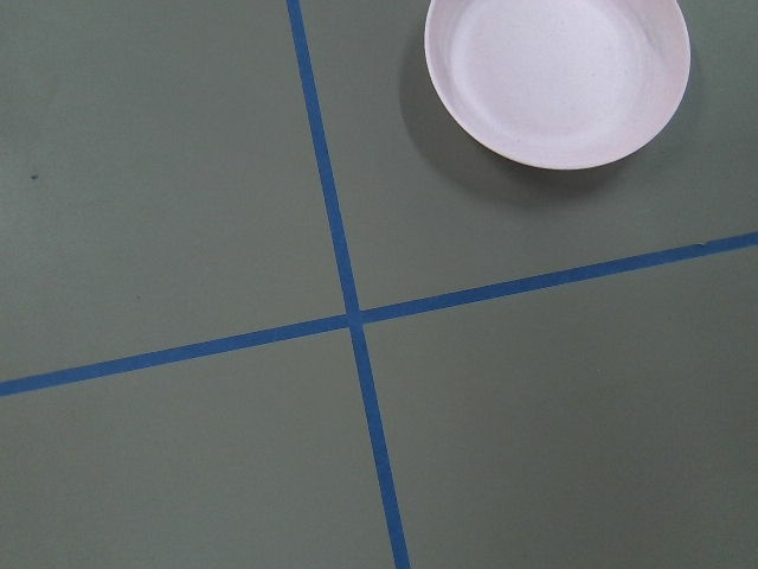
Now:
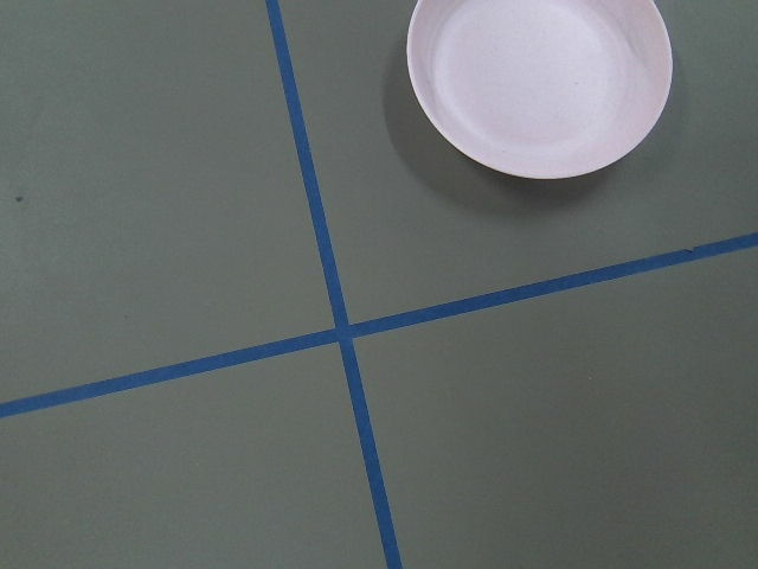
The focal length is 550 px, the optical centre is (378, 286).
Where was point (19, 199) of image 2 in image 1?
[34, 177]
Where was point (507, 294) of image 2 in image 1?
[518, 284]
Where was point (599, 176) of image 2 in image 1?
[615, 168]
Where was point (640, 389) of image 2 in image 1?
[648, 382]
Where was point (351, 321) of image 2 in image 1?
[361, 307]
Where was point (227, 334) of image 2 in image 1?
[239, 317]
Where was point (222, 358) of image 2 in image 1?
[232, 341]
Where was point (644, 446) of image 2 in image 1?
[651, 439]
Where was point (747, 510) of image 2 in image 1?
[752, 505]
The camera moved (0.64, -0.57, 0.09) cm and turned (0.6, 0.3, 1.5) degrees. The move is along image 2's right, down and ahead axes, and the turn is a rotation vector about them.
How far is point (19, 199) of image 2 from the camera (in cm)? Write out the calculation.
In image 1: (34, 177)
Lens distortion: small
Corrected for the turn = (34, 177) rotated by (-0.6, -0.3, -1.5) degrees = (28, 192)
Disparity in x = 28 − 19 = 9 px, too small to triangulate
Depth by eye ≈ 41.7 cm
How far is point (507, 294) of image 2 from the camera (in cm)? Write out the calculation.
In image 1: (518, 284)
Lens distortion: small
Corrected for the turn = (518, 284) rotated by (-0.6, -0.3, -1.5) degrees = (515, 286)
Disparity in x = 515 − 507 = 8 px, too small to triangulate
Depth by eye ≈ 41.1 cm
